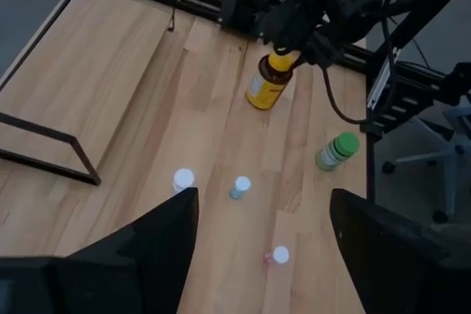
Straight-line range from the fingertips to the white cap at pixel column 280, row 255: 15.6 inches.
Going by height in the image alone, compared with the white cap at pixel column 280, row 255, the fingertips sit higher.
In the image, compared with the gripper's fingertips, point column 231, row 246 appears lower.
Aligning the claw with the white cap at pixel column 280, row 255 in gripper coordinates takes 2.0 inches to the right and 10.3 inches down.
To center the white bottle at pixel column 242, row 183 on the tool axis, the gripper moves 0.5 inches to the left and 6.6 inches down.
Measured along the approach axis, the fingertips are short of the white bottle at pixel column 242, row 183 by 14.3 inches.
